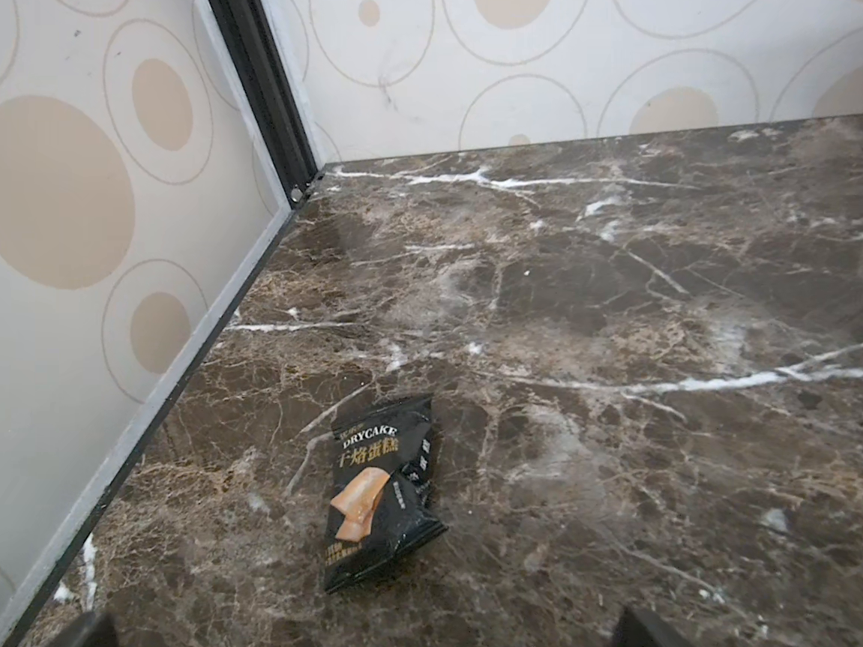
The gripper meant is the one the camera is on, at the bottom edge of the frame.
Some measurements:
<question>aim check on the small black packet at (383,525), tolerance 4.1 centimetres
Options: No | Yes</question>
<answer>No</answer>
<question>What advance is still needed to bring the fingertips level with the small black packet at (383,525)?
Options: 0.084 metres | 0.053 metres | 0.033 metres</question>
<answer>0.084 metres</answer>
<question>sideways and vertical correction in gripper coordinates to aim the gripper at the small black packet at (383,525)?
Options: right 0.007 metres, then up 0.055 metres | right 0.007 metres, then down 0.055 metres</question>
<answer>right 0.007 metres, then down 0.055 metres</answer>
